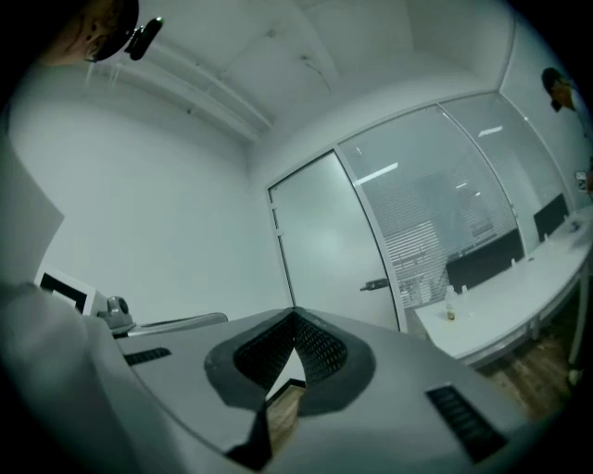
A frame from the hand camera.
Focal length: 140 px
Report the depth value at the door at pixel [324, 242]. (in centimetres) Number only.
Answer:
122.3
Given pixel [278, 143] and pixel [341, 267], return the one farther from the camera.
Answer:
pixel [278, 143]
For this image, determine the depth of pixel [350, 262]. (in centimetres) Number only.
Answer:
109.1
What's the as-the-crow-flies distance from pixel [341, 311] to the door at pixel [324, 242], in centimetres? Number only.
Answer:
62.0
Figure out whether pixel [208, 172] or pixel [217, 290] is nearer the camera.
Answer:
pixel [217, 290]
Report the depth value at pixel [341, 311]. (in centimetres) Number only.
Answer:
108.0
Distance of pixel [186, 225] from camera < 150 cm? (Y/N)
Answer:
Y
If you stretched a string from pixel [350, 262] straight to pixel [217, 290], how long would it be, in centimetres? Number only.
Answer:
109.6
